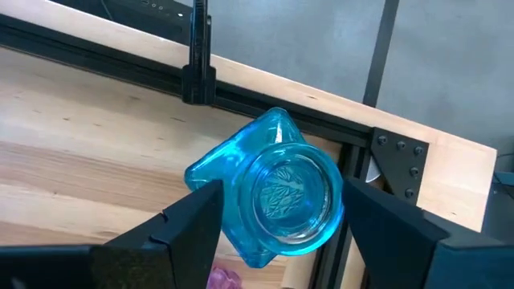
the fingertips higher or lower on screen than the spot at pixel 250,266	higher
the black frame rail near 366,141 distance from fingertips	15 centimeters
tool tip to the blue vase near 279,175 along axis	1 centimeter
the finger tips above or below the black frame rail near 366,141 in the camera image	below
